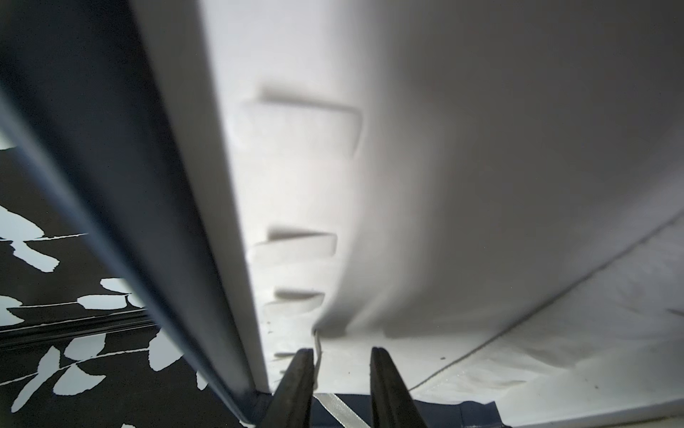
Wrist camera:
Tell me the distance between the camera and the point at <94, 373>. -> Close to 54.1 cm.
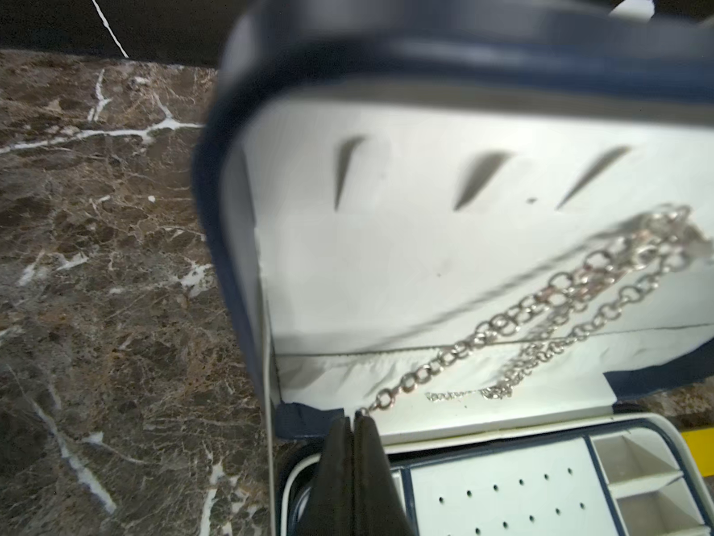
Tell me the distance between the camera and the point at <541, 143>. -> Close to 6.2 cm.
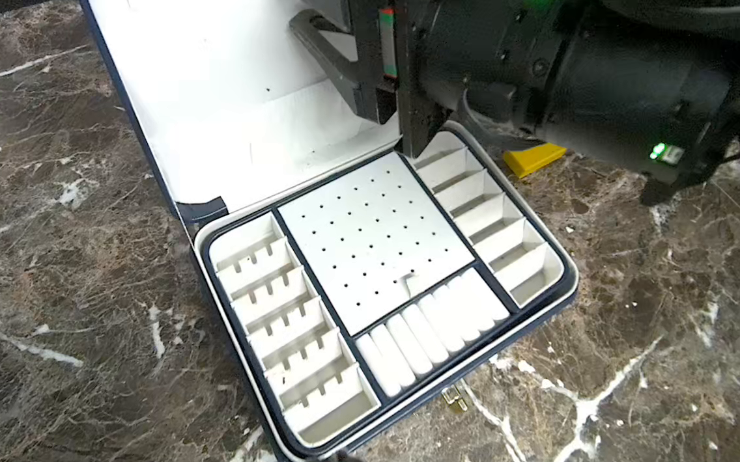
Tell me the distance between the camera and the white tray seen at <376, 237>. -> Close to 31.1 cm.
